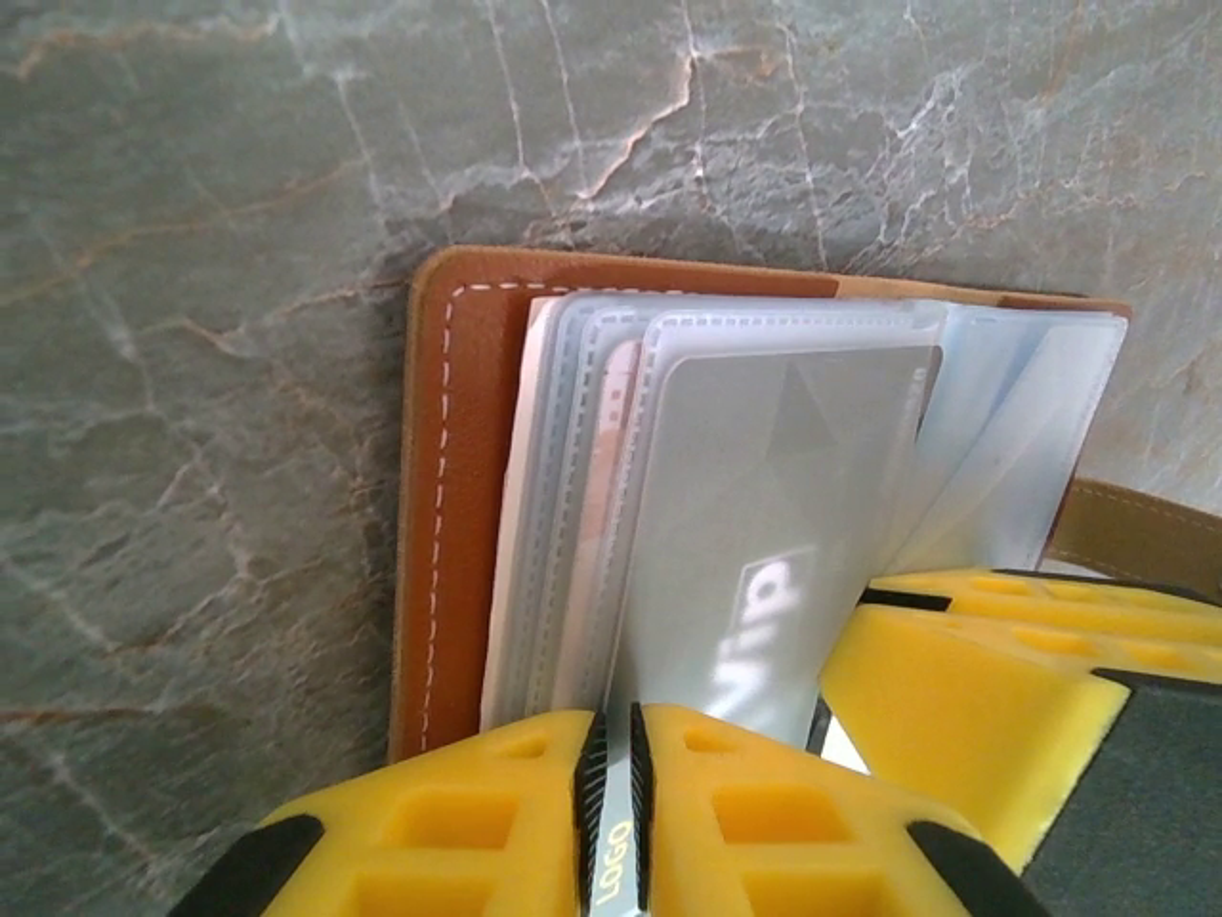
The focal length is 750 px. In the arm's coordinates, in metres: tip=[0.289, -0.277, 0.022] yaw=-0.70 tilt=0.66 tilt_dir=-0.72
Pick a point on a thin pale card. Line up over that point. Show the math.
Thin pale card: at (615, 860)
Spot straight below the gripper: (608, 736)
Error right in the image ≈ 0.001 m
Error up in the image ≈ -0.025 m
Image right, in the arm's axes = (cos(yaw), sin(yaw)) = (cos(-0.70), sin(-0.70)) = (0.765, -0.644)
Image up, in the arm's axes = (-sin(yaw), cos(yaw)) = (0.644, 0.765)
Move = error right × image right + error up × image up = 0.001 × (0.765, -0.644) + (-0.025) × (0.644, 0.765) = (-0.015, -0.020) m
Goal = tip + move = (0.289, -0.277) + (-0.015, -0.020) = (0.274, -0.297) m
Distance to move = √((-0.015)² + (-0.020)²) = 0.025 m
Lined up before moving (within 0.02 m)? 0.025 ≥ 0.02, so no
